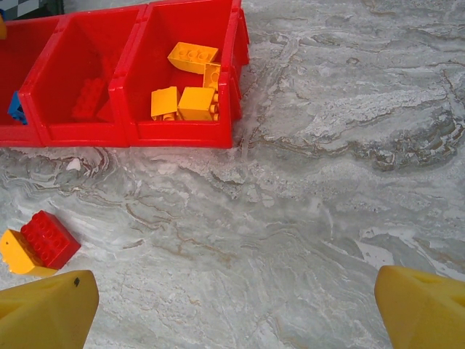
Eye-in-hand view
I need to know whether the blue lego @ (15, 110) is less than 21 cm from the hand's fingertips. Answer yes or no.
no
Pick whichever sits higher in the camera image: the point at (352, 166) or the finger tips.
the point at (352, 166)
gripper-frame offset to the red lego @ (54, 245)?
left by 19.0 cm, then down by 12.2 cm, then forward by 16.8 cm
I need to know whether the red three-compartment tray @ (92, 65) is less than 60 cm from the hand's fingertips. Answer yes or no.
yes
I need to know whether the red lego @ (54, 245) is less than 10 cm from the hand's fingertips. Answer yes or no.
no
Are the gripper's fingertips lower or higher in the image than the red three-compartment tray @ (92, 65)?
lower
